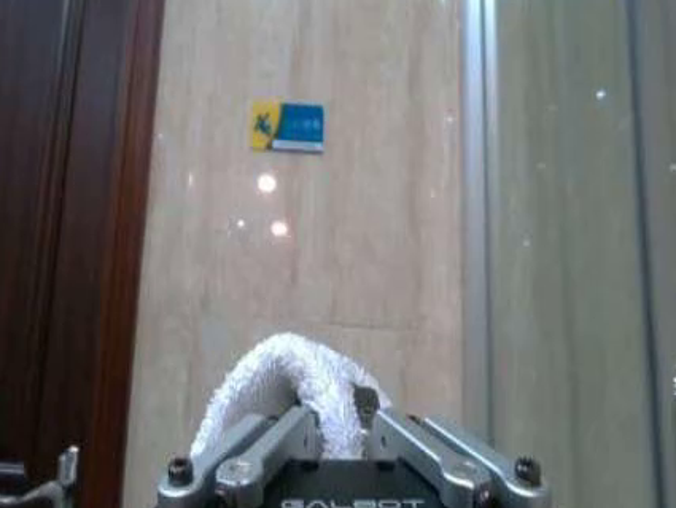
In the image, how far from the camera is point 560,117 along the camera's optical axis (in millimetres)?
689

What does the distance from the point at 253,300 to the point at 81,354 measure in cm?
32.6

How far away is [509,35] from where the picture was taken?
0.86 metres

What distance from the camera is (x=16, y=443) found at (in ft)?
2.80

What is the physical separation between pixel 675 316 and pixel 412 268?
0.44 m

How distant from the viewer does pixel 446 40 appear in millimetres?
907

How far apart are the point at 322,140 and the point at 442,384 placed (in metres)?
0.35

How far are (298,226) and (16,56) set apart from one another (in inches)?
24.28

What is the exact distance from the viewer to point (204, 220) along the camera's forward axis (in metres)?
0.83

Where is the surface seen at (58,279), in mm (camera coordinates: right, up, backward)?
(-498, -34, -893)

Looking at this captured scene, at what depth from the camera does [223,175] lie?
846mm

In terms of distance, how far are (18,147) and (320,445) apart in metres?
0.97

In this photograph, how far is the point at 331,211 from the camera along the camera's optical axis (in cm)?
84.9

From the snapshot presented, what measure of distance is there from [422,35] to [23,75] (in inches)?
29.56

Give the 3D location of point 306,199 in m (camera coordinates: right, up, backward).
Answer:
(-0.052, 0.067, -0.849)

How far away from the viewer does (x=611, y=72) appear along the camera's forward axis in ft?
1.75

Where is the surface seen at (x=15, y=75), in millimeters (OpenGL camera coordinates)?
(-617, 255, -943)

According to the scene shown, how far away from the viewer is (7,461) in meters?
0.85
